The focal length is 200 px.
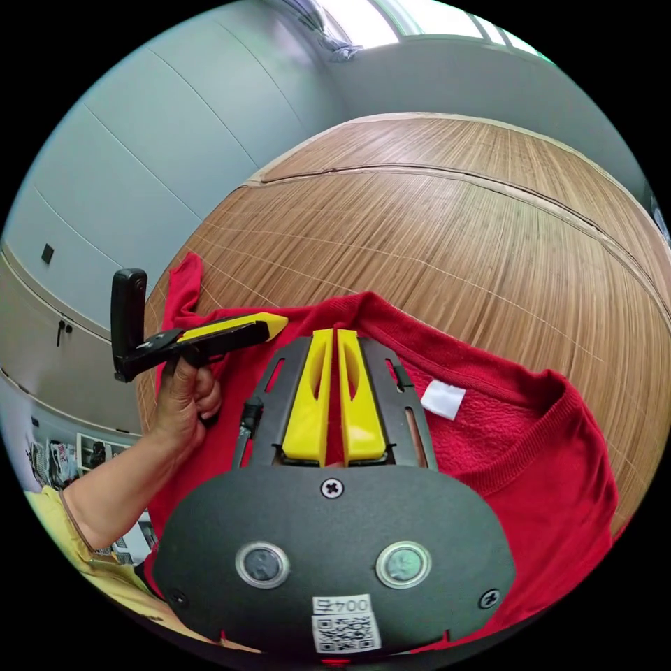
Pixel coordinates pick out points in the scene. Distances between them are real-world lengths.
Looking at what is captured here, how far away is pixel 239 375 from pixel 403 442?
0.184 metres

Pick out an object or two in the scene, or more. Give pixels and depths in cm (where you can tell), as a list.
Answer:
- white label [442,400]: 11.8 cm
- sweatshirt [531,454]

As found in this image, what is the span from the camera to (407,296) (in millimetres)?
164

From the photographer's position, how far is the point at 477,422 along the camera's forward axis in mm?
105

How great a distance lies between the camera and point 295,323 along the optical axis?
0.187 metres

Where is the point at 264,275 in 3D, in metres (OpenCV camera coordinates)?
(-0.103, -0.093, 0.257)

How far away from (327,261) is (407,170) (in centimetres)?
23.6

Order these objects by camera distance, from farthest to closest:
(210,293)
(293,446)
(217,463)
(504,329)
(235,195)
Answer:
(235,195)
(210,293)
(217,463)
(504,329)
(293,446)

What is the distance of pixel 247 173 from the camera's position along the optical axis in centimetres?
87.1

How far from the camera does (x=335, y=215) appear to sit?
0.825ft

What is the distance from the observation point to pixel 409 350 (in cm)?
13.9

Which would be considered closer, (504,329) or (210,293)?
(504,329)

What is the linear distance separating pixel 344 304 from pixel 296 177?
0.481 meters

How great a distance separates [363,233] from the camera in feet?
0.705

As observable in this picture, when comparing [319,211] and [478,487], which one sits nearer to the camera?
[478,487]

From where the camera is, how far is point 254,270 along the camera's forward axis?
0.273 metres

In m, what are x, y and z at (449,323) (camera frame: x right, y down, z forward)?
(0.089, -0.014, 0.141)

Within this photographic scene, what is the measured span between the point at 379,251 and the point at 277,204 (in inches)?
12.35
